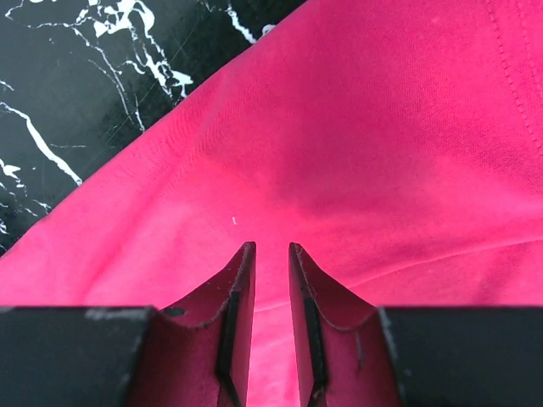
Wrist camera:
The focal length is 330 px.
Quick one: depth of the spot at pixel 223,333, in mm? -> 64
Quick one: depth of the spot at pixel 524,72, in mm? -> 118
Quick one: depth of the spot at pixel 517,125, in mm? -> 126
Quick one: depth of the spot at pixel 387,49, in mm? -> 123
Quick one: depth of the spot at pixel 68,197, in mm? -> 199
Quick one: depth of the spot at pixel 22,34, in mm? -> 160
